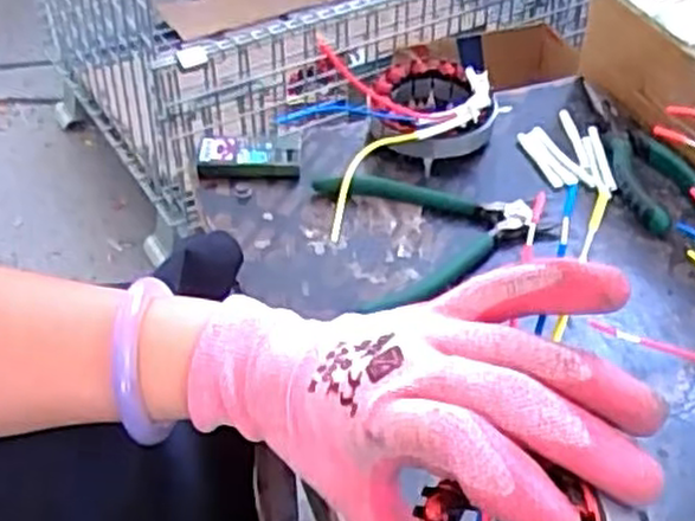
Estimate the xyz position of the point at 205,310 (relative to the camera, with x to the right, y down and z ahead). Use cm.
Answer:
(-5.8, 2.1, 35.6)

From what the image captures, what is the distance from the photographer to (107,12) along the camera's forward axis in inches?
50.81

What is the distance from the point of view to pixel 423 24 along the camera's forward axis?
119.8cm

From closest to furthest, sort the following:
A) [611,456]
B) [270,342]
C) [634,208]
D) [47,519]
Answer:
1. [611,456]
2. [270,342]
3. [47,519]
4. [634,208]

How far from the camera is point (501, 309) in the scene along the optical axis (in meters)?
0.290

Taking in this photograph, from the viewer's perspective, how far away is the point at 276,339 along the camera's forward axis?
0.339 meters

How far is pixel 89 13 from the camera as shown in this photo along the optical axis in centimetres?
135.9

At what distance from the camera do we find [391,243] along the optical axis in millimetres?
517

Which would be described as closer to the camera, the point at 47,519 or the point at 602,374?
the point at 602,374

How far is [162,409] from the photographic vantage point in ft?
1.158

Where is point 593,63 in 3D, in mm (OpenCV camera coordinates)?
(188, -150, 657)

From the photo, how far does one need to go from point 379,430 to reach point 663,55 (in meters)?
0.460

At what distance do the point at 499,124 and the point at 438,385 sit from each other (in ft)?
1.239

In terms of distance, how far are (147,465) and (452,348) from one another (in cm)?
19.7

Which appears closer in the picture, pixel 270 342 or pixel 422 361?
pixel 422 361

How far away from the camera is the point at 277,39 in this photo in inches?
43.45

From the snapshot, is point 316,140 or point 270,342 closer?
point 270,342

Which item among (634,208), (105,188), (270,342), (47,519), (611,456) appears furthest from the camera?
(105,188)

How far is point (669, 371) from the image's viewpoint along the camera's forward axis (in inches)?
18.04

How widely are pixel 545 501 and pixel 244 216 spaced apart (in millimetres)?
334

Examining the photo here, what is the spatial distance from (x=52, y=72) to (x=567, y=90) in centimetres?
124.9

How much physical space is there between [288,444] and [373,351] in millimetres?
51

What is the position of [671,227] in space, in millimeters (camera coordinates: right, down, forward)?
(199, -20, 528)
